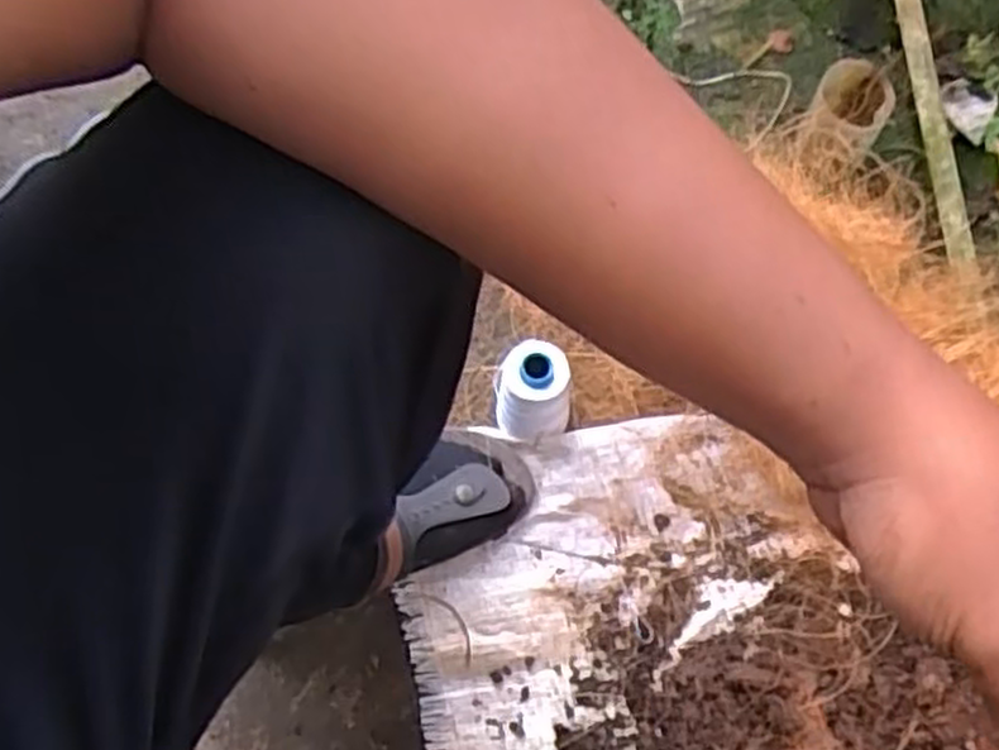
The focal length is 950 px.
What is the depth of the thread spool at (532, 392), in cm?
73.5
